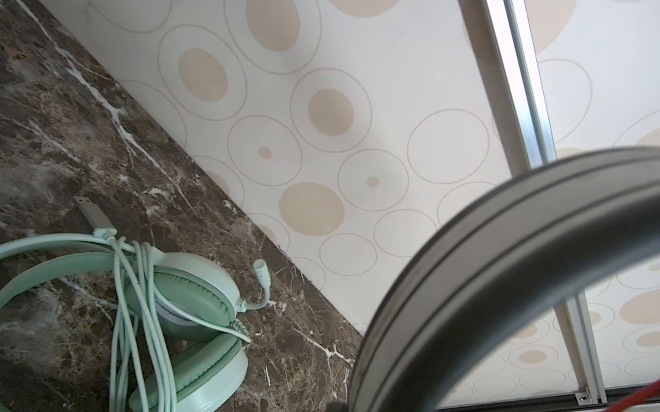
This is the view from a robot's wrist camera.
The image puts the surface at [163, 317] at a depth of 30 cm.
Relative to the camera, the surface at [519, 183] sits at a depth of 7 cm.
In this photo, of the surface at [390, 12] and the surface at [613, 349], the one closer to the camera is the surface at [390, 12].
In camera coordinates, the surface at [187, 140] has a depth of 47 cm.
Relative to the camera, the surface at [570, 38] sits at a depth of 32 cm.
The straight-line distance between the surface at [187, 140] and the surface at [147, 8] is 15 cm.
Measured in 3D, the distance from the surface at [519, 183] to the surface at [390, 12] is 33 cm.
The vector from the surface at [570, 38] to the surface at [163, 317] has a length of 47 cm.
